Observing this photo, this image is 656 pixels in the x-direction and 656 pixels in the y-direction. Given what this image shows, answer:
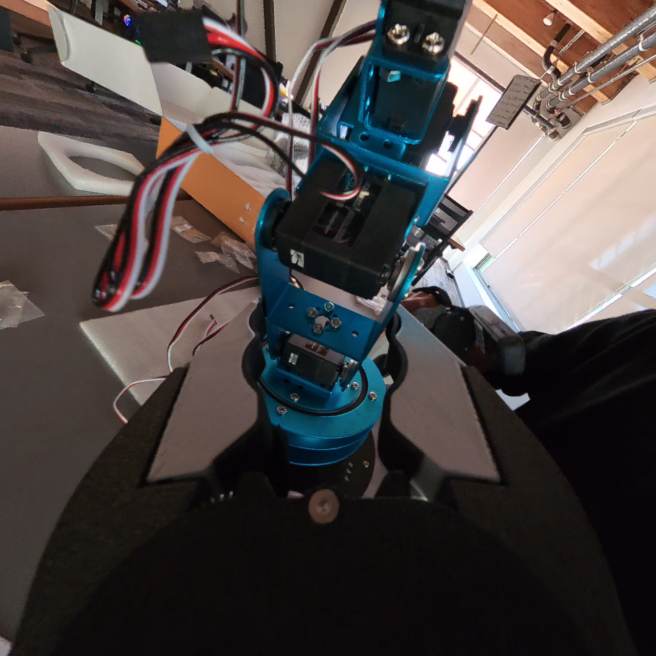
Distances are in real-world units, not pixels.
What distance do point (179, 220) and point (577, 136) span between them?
245.06 inches

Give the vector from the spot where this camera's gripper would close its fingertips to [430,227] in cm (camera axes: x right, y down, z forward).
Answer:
(85.2, -81.8, 213.2)

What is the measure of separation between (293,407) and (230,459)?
0.341 feet

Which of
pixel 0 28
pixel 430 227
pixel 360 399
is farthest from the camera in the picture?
pixel 430 227

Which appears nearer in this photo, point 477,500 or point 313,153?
point 477,500

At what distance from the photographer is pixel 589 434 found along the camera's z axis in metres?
0.341

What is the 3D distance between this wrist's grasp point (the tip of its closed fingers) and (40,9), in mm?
1283

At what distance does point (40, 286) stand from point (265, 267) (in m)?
0.261

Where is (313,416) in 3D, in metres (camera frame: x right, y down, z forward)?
(-0.009, 0.054, 0.168)

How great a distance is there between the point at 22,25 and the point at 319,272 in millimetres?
4889

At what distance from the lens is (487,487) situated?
0.058 m

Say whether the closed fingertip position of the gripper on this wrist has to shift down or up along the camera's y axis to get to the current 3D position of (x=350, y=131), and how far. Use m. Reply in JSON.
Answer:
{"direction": "up", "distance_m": 0.057}

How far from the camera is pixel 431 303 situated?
352mm

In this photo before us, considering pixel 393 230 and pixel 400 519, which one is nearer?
pixel 400 519

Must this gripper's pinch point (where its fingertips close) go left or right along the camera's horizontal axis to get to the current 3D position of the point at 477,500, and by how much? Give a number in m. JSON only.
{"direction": "right", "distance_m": 0.030}

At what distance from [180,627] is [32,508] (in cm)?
19.1

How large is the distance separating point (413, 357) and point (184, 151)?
101 mm

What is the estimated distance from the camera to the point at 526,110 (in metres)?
4.634

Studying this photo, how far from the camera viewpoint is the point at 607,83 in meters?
3.466

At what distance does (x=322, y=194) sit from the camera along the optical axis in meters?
0.096

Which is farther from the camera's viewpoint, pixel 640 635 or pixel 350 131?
pixel 640 635

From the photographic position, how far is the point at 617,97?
3826mm

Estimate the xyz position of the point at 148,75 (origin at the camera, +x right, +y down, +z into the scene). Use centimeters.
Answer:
(-29.9, -42.0, 45.8)

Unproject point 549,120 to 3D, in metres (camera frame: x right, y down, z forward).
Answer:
(3.776, -3.526, 4.683)

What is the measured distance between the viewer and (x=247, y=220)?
46.9cm

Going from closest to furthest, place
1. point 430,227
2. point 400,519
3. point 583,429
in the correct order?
point 400,519, point 583,429, point 430,227

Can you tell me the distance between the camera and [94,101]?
2.376 m
